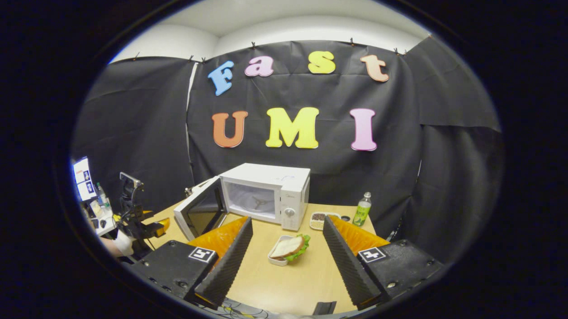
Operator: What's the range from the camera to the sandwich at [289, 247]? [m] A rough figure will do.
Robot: I'd say 0.39 m.
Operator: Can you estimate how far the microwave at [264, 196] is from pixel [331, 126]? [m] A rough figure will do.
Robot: About 0.63 m.
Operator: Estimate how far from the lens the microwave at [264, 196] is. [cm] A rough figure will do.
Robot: Roughly 74 cm.
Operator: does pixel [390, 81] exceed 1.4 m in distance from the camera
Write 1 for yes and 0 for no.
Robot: 0
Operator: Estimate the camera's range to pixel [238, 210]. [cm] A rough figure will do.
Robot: It's about 68 cm away.
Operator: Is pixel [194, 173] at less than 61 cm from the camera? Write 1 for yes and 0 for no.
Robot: 0
